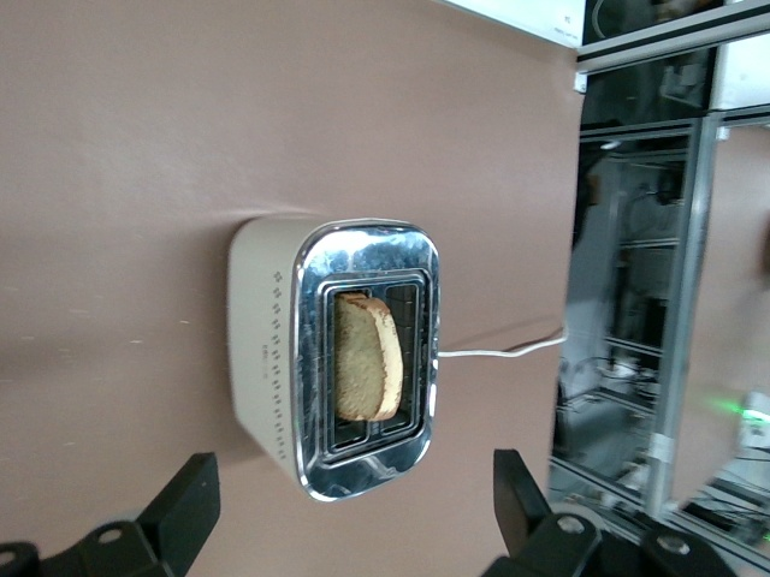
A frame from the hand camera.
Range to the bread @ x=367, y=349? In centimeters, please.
37.4 centimeters
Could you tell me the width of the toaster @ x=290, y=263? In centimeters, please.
21.5 centimeters
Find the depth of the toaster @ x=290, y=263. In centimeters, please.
36.0 centimeters
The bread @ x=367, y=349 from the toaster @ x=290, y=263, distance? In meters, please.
0.091 meters
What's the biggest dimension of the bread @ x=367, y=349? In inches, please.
4.0 inches
